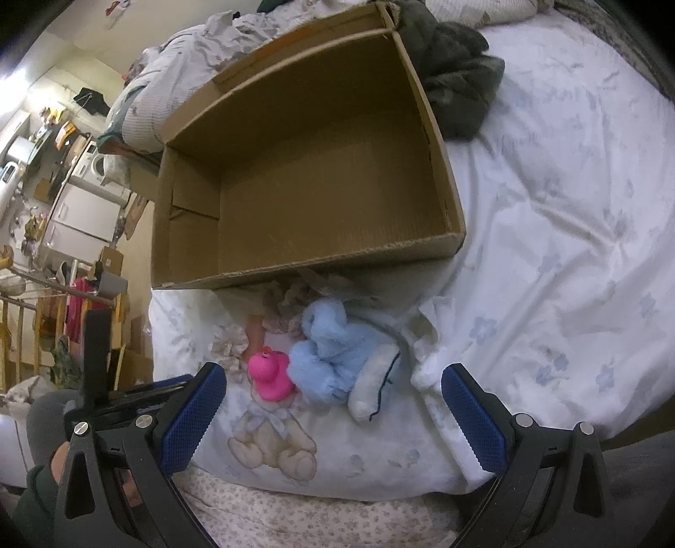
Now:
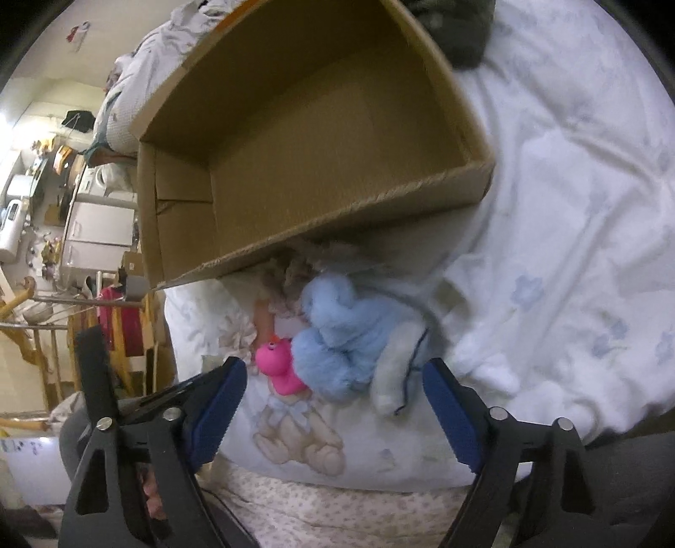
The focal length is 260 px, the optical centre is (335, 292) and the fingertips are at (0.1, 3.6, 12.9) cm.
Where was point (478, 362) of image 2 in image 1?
[439, 377]
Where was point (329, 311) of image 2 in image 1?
[328, 326]
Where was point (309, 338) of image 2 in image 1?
[304, 349]
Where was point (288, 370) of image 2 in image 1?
[276, 378]
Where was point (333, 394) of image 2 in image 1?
[320, 397]
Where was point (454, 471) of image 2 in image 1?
[416, 477]
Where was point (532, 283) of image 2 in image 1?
[487, 323]
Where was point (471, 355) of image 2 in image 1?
[434, 372]
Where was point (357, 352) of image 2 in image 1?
[342, 365]
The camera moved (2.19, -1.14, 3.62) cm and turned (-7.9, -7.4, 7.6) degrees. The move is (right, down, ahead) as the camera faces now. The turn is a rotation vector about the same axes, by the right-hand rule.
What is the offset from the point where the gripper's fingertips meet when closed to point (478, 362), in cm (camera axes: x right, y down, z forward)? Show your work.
Match in image 1: (439, 377)
Lens distortion: large, but it mostly cancels out here
Without the rotation = (439, 377) rotated by (7.9, 7.4, -7.6) degrees = (485, 326)
Parallax in y = 326 − 362 = -36 px
Pixels from centre = 326 − 292 = 34 px
Depth = (focal length × move down − pixels from centre × move ahead) ÷ parallax = (260 × (-1.14) − 34 × 3.62) ÷ (-36) = (-296.4 − 123.08) ÷ (-36) = -419.48 ÷ (-36) = 11.7 cm
Right of the camera ≈ 7.5 cm
Down from the camera ≈ 3.6 cm
From the fingertips = (right, down, depth) − fingertips = (7.5, 3.6, 11.7) − (0.1, 3.6, 12.9) = (7.4, 0.0, -1.2) cm
Would the fingertips close on that exact spot? no
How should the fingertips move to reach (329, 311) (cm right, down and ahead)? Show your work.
Match in image 1: (328, 326)
Lens distortion: small
Without the rotation = (328, 326) rotated by (7.9, 7.4, -7.6) degrees = (364, 288)
Parallax in x = 364 − 329 = 35 px
Pixels from centre = 364 − 335 = 29 px
Depth = (focal length × move right − pixels from centre × move ahead) ÷ parallax = (260 × 2.19 − 29 × 3.62) ÷ 35 = (569.4 − 104.98) ÷ 35 = 464.42 ÷ 35 = 13.3 cm
Right of the camera = (x − centre x) × depth ÷ focal length = (329 − 335) × 13.3 ÷ 260 = -0.3 cm
Down from the camera = (y − centre y) × depth ÷ focal length = (311 − 292) × 13.3 ÷ 260 = 1.0 cm
From the fingertips = (right, down, depth) − fingertips = (-0.3, 1.0, 13.3) − (0.1, 3.6, 12.9) = (-0.4, -2.6, 0.4) cm
Would the fingertips close on that exact spot? no
